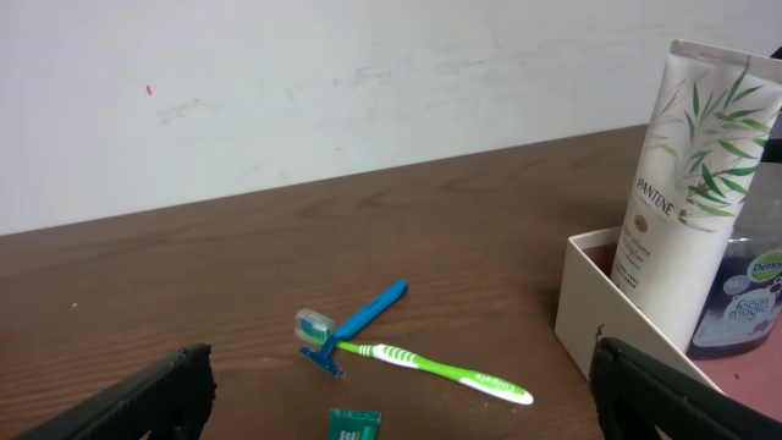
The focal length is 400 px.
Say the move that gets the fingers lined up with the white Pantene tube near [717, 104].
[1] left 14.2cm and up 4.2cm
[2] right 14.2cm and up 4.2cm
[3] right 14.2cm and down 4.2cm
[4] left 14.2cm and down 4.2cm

2

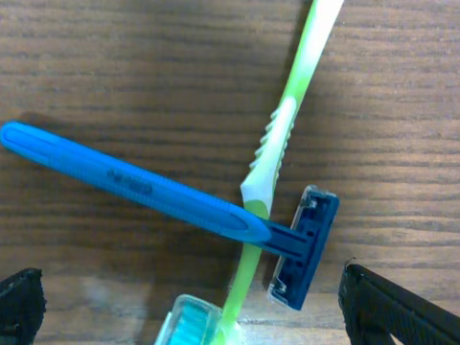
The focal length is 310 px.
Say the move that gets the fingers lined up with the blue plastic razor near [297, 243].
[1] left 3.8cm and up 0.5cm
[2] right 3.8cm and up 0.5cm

2

